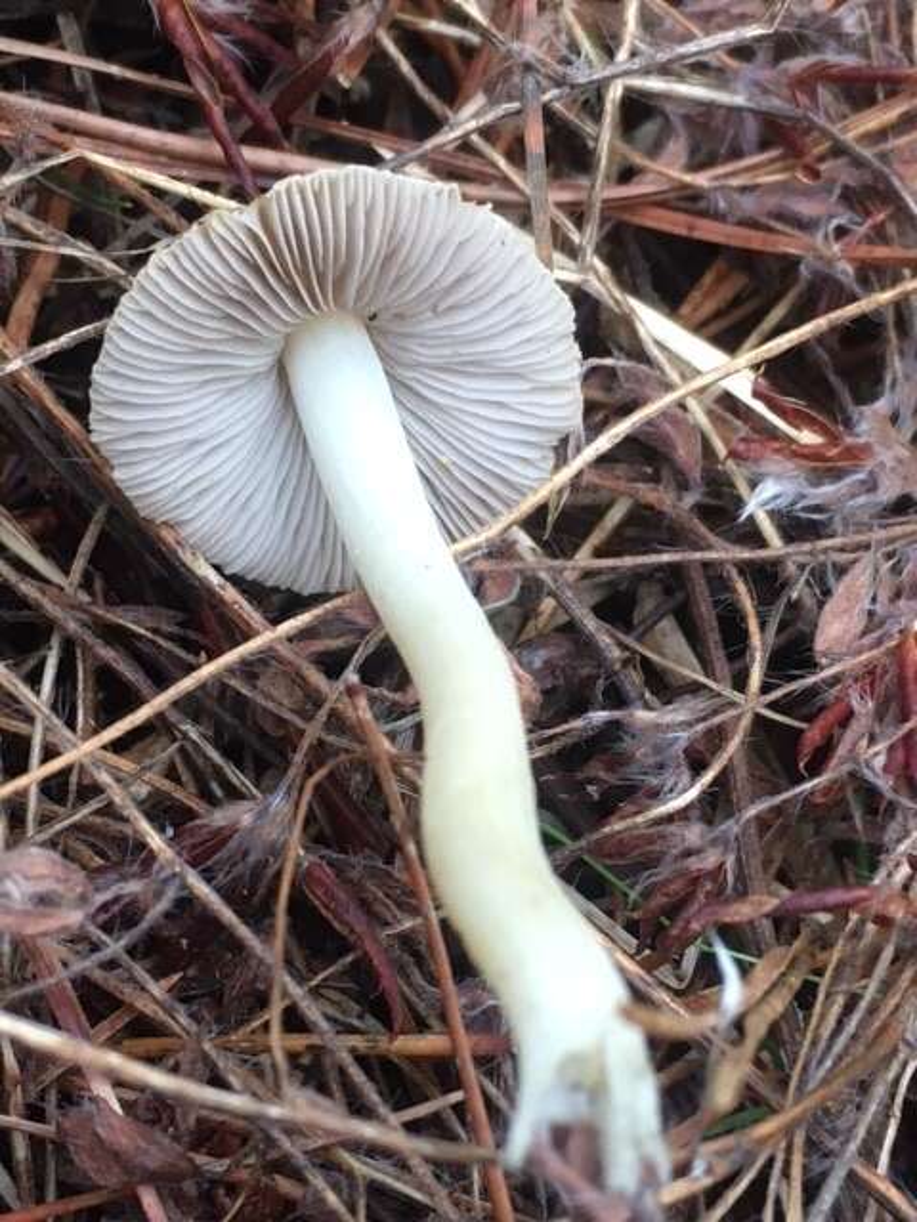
Can the hand, opened 47 mm, get around the mushroom cap?
Yes.
Please estimate the real-world length of the mushroom located at (x=367, y=474), taking its longest visible dimension. I need it in mm.
65
